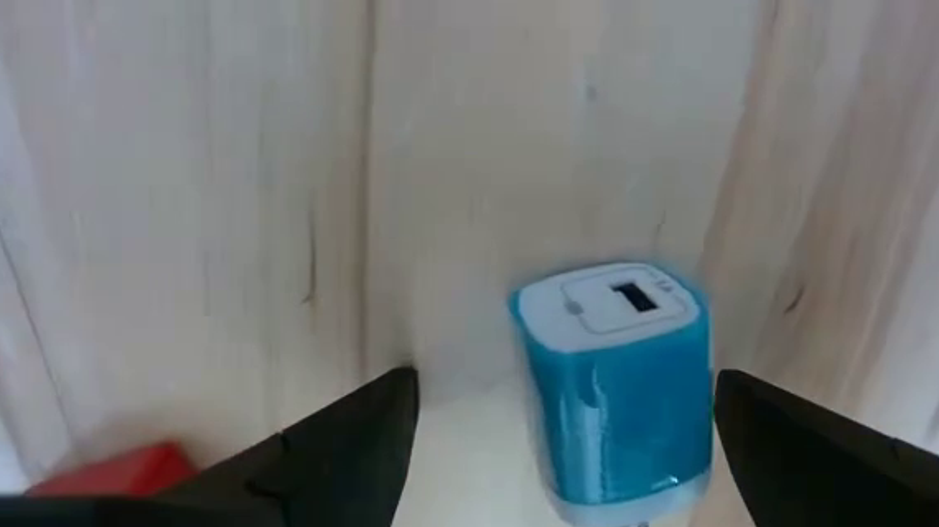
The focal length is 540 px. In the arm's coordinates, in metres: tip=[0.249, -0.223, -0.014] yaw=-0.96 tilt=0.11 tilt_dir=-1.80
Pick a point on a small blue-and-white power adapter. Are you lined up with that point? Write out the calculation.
Small blue-and-white power adapter: at (613, 326)
Where the gripper would land: (569, 390)
Error right in the image ≈ 0.004 m
Error up in the image ≈ 0.024 m
Image right, in the arm's axes = (cos(yaw), sin(yaw)) = (cos(-0.96), sin(-0.96)) = (0.574, -0.819)
Image up, in the arm's axes = (-sin(yaw), cos(yaw)) = (0.819, 0.574)
Move = error right × image right + error up × image up = 0.004 × (0.574, -0.819) + 0.024 × (0.819, 0.574) = (0.022, 0.011) m
Target = tip + move = (0.249, -0.223) + (0.022, 0.011) = (0.271, -0.212) m
Length of the move = √(0.022² + 0.011²) = 0.025 m
Lined up (within 0.02 m)? 0.025 ≥ 0.02, so no
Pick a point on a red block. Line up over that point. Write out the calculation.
Red block: at (145, 470)
Where the gripper would land: (569, 390)
Error right in the image ≈ -0.083 m
Error up in the image ≈ -0.010 m
Image right, in the arm's axes = (cos(yaw), sin(yaw)) = (cos(-0.96), sin(-0.96)) = (0.574, -0.819)
Image up, in the arm's axes = (-sin(yaw), cos(yaw)) = (0.819, 0.574)
Move = error right × image right + error up × image up = -0.083 × (0.574, -0.819) + (-0.010) × (0.819, 0.574) = (-0.056, 0.062) m
Target = tip + move = (0.249, -0.223) + (-0.056, 0.062) = (0.193, -0.161) m
Length of the move = √((-0.056)² + 0.062²) = 0.084 m
Lined up before the move (within 0.02 m)? 0.084 ≥ 0.02, so no
